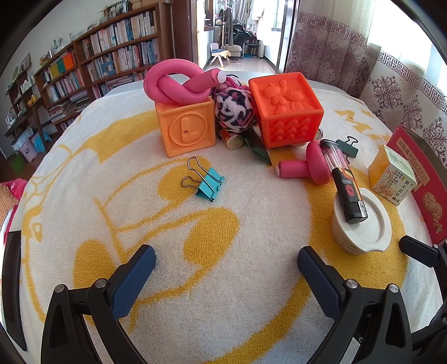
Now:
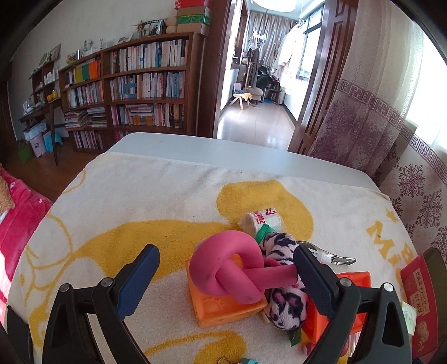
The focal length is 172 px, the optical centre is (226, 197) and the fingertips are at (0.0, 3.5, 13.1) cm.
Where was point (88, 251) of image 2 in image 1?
[84, 146]
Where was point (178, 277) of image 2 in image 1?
[154, 133]
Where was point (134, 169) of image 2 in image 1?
[121, 99]
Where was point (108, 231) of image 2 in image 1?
[101, 131]
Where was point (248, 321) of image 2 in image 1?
[212, 148]
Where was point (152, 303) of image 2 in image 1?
[130, 153]
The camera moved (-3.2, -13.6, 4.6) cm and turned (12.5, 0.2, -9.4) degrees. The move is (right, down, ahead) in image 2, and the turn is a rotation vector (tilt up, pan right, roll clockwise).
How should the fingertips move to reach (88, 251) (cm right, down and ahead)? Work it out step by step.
Same point in image 1: (84, 146)
Lens distortion: too large to triangulate
Estimated depth ~ 15.7 cm
Right of the camera ~ -17.3 cm
Down from the camera ~ 6.8 cm
Offset = (right, down, depth) - fingertips = (-17.3, 6.8, 15.7) - (0.0, 3.5, 13.1) = (-17.3, 3.3, 2.6) cm
Between the fingers? no
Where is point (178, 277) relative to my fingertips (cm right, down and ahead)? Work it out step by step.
Same point in image 1: (154, 133)
Lens distortion: too large to triangulate
Estimated depth ~ 16.3 cm
Right of the camera ~ -5.0 cm
Down from the camera ~ 8.5 cm
Offset = (right, down, depth) - fingertips = (-5.0, 8.5, 16.3) - (0.0, 3.5, 13.1) = (-5.0, 5.0, 3.2) cm
Between the fingers? no
